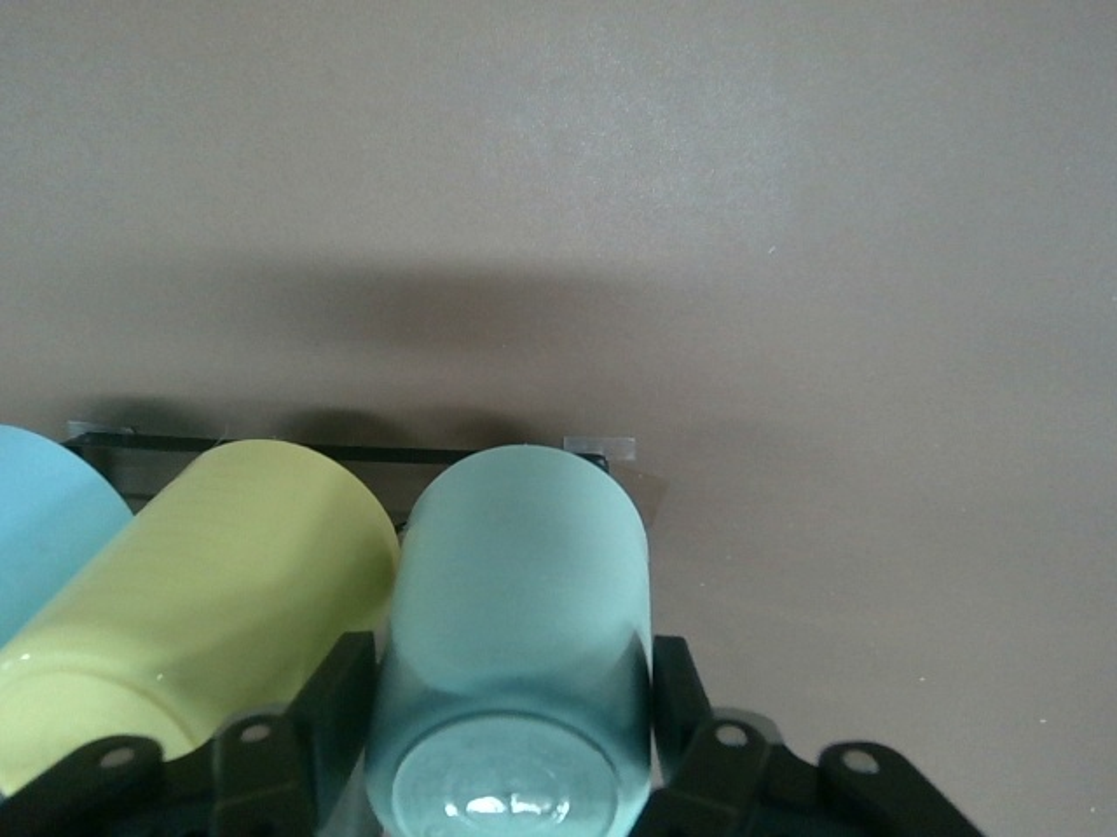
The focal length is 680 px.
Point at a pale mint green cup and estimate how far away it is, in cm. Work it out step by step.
Position in the image: (517, 576)
Opposite edges: (390, 640), (651, 640)
Size in the image = 651 - 390 = 261 px
Actual size ~ 5.7 cm
Depth = focal length * actual size / size in the image = 680 * 5.7 / 261 = 14.9 cm
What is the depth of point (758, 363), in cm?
27.7
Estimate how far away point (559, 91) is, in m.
0.247
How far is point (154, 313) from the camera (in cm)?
26.9
